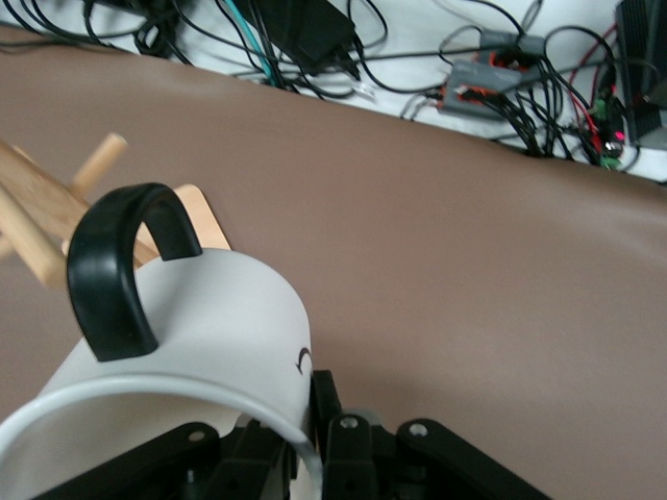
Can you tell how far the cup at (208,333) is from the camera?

0.115 m

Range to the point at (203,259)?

0.151 m

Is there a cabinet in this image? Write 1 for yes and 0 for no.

0

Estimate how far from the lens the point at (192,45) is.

0.536 m

